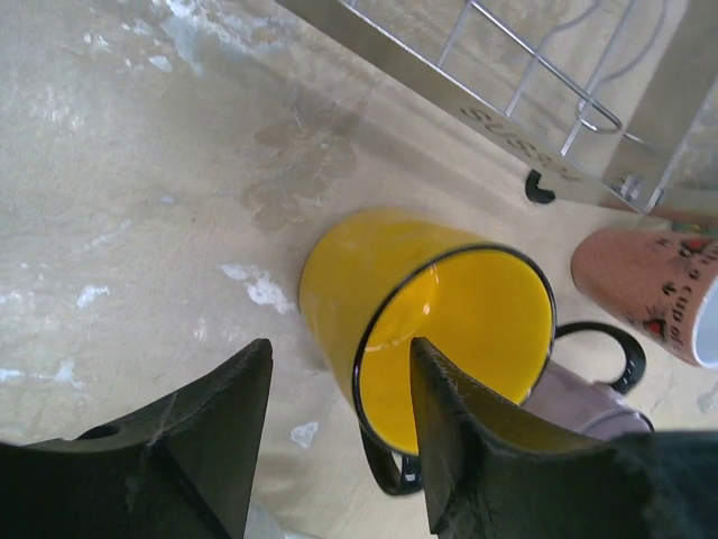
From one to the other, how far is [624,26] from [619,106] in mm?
44

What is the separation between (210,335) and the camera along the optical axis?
21.0cm

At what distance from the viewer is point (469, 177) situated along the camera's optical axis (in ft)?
0.79

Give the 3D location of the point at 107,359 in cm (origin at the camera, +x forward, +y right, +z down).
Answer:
(19.5, -11.6, 3.9)

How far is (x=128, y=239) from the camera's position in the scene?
0.600 feet

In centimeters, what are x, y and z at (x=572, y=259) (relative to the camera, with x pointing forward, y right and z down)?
(29.2, 14.0, -0.9)

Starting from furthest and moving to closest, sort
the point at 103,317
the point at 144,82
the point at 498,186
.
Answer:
the point at 498,186, the point at 103,317, the point at 144,82

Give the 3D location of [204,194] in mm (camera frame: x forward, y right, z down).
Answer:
(189, -70, -34)

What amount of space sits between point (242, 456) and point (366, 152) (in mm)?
151

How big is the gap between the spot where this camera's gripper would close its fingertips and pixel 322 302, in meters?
0.04

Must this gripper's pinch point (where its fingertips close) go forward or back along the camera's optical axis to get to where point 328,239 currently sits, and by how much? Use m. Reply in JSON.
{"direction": "forward", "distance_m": 0.062}

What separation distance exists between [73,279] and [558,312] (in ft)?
0.94

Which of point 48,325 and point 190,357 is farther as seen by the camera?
point 190,357

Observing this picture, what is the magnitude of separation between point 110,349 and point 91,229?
0.06m

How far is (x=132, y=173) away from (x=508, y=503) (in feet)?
0.59

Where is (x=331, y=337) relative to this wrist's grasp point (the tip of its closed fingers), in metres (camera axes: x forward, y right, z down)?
(0.019, -0.004, 0.000)

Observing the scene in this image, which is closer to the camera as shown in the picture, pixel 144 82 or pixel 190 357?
pixel 144 82

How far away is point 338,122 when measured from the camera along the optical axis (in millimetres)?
202

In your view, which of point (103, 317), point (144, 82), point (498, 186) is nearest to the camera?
point (144, 82)

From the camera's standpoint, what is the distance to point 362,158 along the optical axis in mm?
212

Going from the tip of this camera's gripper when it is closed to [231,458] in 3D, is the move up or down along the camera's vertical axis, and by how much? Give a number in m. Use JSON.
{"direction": "down", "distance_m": 0.018}

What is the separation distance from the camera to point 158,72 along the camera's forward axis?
0.17 meters

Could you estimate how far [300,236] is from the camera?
0.697 feet

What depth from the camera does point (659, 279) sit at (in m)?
0.23

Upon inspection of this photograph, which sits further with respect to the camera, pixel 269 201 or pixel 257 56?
pixel 269 201

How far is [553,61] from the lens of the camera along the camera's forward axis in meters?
0.24

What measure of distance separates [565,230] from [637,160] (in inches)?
3.42
